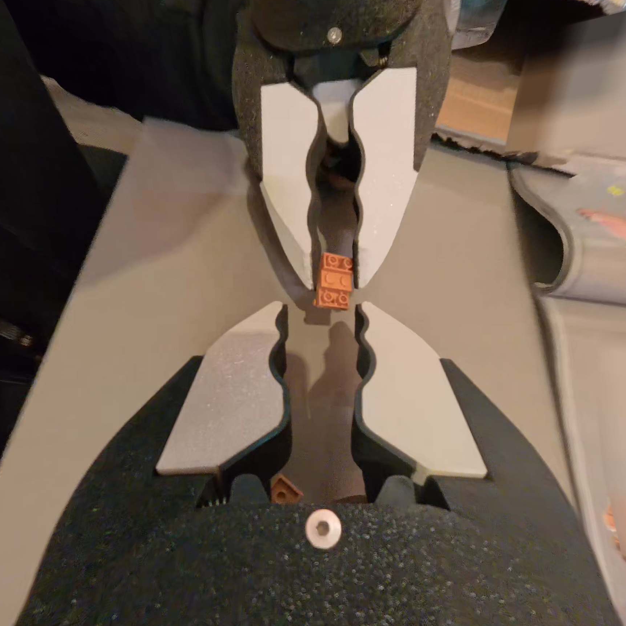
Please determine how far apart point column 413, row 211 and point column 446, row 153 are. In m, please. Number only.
0.079

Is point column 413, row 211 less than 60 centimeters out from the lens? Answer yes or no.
Yes

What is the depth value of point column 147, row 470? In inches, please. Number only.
2.4

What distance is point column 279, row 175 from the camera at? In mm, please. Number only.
139

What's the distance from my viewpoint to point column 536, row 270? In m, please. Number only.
0.214

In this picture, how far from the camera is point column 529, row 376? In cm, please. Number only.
17.9

